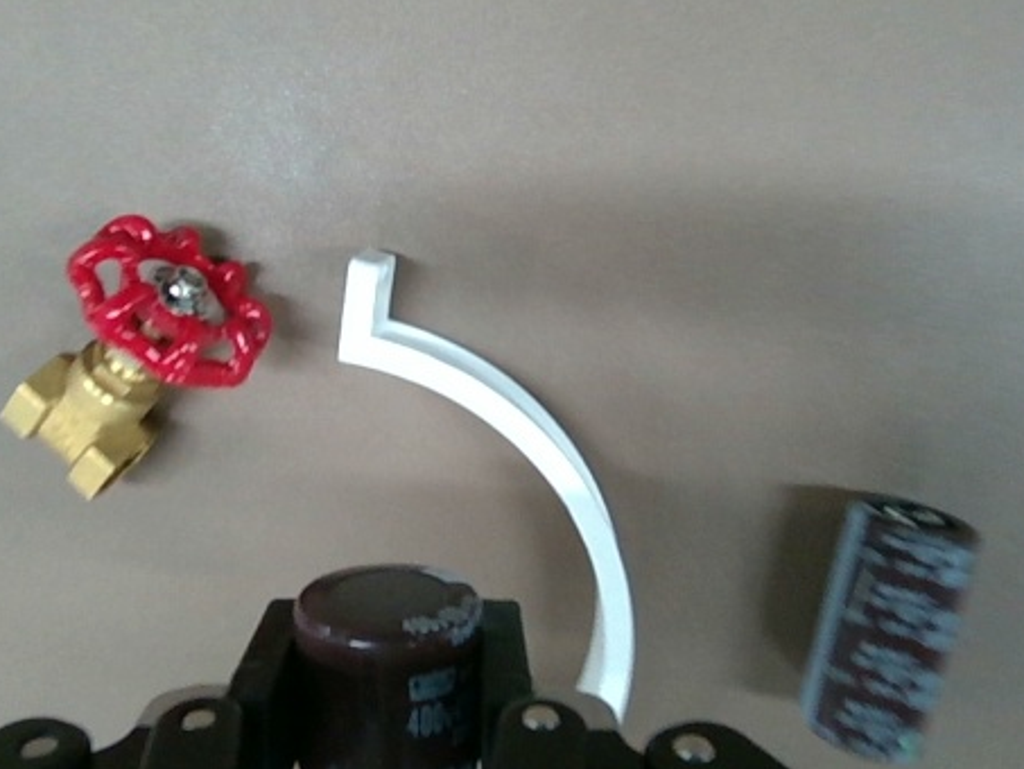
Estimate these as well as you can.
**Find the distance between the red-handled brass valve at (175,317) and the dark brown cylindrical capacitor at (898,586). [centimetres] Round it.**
Best guess: 19 cm.

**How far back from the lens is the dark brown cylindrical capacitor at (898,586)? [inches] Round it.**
Roughly 8 in from the viewpoint.

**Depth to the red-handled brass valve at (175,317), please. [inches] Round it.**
Approximately 8 in.

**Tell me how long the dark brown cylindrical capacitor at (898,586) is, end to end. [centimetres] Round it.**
My estimate is 6 cm.

